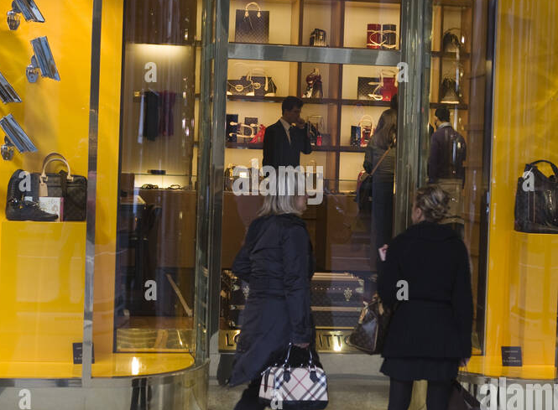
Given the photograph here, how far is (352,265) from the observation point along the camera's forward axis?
6.50m

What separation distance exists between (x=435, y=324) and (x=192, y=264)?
1683 mm

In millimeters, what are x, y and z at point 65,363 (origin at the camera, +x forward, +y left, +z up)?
(5580, 1128, -836)

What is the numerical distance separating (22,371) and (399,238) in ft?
7.02

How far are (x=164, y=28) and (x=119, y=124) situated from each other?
1.88 feet

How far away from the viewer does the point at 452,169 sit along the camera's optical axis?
6.24m

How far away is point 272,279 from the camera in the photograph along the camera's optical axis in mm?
4859

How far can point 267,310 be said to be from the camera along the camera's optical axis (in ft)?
16.0

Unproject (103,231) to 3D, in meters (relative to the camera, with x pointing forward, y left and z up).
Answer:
(5.65, 0.93, -0.14)

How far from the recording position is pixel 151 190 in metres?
5.74

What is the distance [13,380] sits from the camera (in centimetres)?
538

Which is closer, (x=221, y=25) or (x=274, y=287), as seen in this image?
(x=274, y=287)

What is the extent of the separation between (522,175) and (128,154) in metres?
2.24

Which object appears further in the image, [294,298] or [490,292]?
[490,292]

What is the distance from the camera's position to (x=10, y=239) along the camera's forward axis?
568 cm

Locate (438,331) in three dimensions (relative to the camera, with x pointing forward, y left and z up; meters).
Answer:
(4.74, -0.71, -0.57)

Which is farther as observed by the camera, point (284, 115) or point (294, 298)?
point (284, 115)

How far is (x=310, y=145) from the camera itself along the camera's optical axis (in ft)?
21.1

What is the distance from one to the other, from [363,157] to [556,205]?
118cm

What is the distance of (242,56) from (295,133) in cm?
56

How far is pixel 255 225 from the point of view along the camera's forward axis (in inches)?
194
